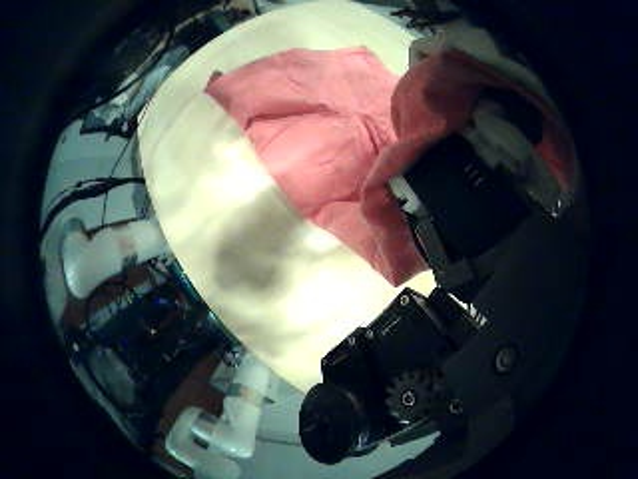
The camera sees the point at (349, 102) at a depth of 16.0cm.
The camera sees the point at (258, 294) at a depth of 26.0cm.
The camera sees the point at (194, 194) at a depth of 22.7cm.
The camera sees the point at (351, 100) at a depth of 15.8cm.
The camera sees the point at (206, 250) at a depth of 24.9cm.
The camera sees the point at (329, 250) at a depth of 23.2cm.
